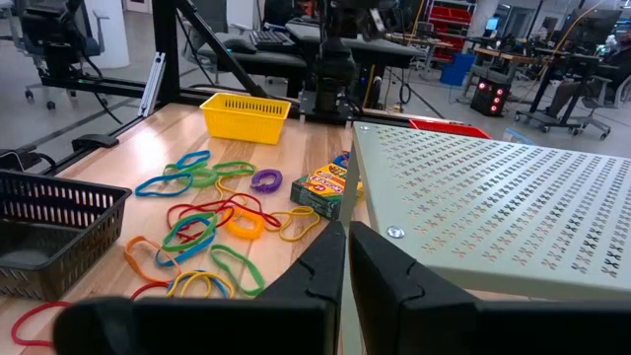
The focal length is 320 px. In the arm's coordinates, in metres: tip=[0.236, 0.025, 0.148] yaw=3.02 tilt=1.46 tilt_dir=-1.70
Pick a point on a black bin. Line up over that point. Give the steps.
Black bin: at (60, 212)
Spot straight below the gripper: below the picture
Gap right in the picture ≈ -0.256 m
Gap up in the picture ≈ 0.184 m
Picture right, in the arm's axes = (cos(yaw), sin(yaw)) = (cos(3.02), sin(3.02)) = (-0.993, 0.121)
Picture up, in the arm's axes = (-sin(yaw), cos(yaw)) = (-0.121, -0.993)
Move = gap right × picture right + gap up × picture up = -0.256 × (-0.993, 0.121) + 0.184 × (-0.121, -0.993) = (0.232, -0.214) m
Target = tip + move = (0.236, 0.025) + (0.232, -0.214) = (0.468, -0.189) m
Distance to move = √(0.232² + (-0.214)²) = 0.316 m
Lined up before the move (within 0.02 m)? 0.316 ≥ 0.02, so no
